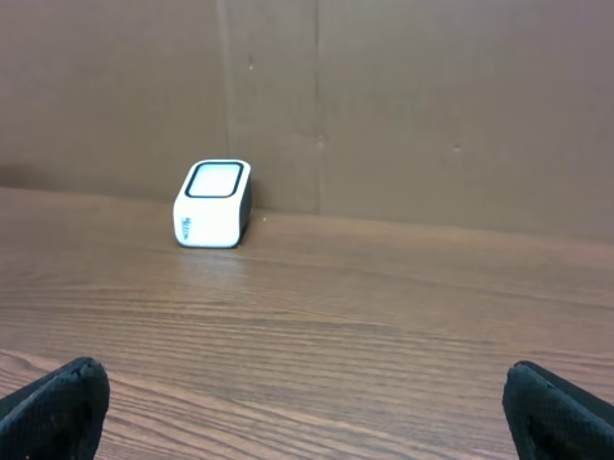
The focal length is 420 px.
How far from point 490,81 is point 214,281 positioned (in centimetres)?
42.1

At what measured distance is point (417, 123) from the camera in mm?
563

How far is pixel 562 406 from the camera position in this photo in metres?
0.074

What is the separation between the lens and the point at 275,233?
597 millimetres

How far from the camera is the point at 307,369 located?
1.157ft

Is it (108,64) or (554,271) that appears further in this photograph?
(108,64)

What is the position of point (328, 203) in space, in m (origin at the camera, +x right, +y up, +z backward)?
(0.033, 0.041, -0.649)

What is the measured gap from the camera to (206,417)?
12.26 inches

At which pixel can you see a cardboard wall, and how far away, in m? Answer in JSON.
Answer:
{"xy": [440, 88], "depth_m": 0.537}

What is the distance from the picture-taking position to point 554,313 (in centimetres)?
41.4

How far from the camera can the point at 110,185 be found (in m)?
0.765

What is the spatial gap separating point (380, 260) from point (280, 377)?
0.225 metres

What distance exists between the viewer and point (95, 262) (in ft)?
1.740

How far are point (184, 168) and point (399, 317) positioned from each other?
45.6 centimetres

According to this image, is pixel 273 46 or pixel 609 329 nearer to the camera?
pixel 609 329

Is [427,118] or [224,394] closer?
[224,394]

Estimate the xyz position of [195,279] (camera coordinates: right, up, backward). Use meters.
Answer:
(-0.131, -0.058, -0.489)

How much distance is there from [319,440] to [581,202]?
47.4 cm
